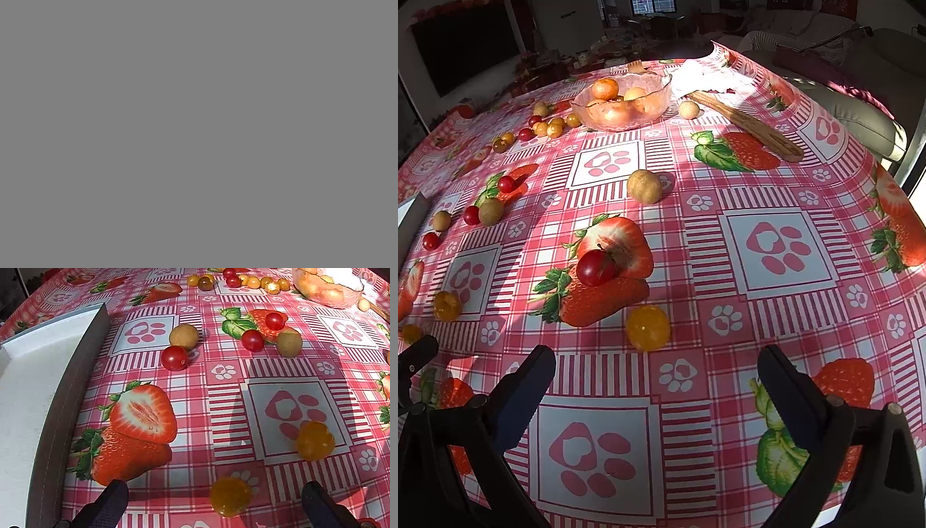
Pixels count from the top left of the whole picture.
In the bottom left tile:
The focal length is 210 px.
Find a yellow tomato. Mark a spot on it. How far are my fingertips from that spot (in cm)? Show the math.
Where the fingertips would meet: pixel (214, 475), depth ≈ 13.1 cm
Yellow tomato: pixel (230, 496), depth ≈ 10.1 cm
Ahead = object depth - fingertip depth = 10.1 - 13.1 = -3.0 cm
Right of the fingertips ≈ 0.9 cm
Down from the fingertips ≈ 0.3 cm
Total distance = √(ahead² + right² + down²) = √((-3.0)² + 0.9² + 0.3²) = 3.1 cm
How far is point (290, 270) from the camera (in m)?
0.359
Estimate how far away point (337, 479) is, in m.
0.118
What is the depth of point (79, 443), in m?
0.135
